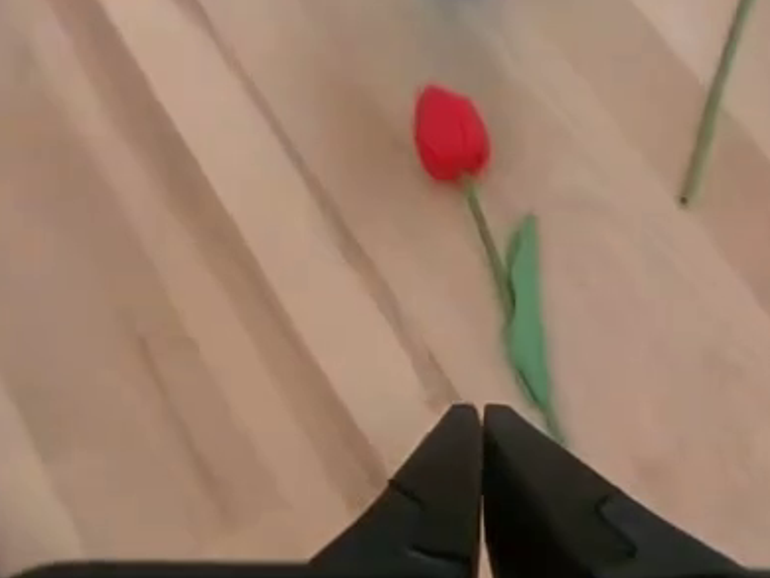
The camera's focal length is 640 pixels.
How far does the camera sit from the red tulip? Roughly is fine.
29 centimetres
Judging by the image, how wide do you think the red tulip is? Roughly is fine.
3 centimetres
